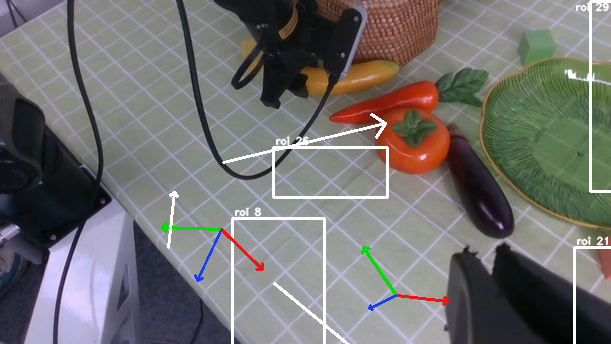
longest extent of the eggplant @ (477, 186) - 0.14 meters
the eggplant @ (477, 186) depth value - 0.48 meters
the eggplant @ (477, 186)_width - 0.04 meters
